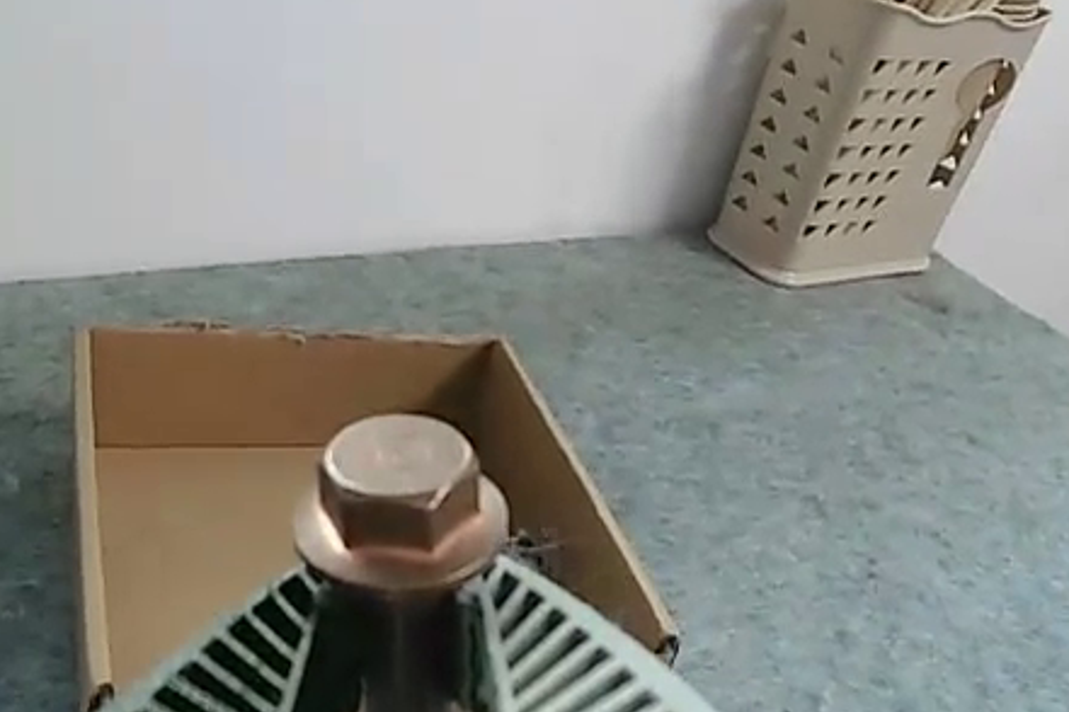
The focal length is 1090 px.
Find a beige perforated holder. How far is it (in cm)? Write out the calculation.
Pixel: (878, 134)
Edges: (827, 281), (916, 12)
Size in the image = sqrt((916 - 827)^2 + (281 - 12)^2) = 283 px
Physical size: about 15.4 cm
Distance from the camera = focal length * physical size / size in the image = 1090 * 15.4 / 283 = 59.3 cm
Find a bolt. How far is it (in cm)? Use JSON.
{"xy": [401, 500], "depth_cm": 10.8}
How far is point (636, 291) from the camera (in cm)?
57.5
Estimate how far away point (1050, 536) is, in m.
0.465
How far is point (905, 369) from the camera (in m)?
0.566
